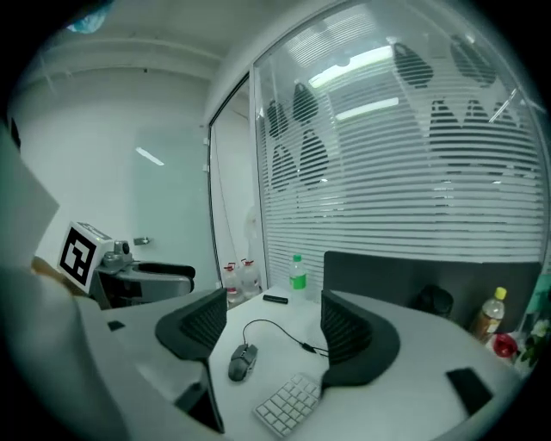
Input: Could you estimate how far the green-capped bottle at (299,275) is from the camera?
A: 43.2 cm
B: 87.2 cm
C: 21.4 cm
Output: A
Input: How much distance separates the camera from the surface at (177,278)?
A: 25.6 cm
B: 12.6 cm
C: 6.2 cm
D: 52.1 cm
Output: B
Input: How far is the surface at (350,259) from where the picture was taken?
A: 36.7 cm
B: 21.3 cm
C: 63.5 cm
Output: A
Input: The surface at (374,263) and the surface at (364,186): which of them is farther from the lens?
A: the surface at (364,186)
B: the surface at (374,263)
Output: A
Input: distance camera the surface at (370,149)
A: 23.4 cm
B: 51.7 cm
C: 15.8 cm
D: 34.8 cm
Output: D
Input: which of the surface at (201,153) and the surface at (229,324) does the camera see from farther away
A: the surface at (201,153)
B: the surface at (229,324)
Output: A
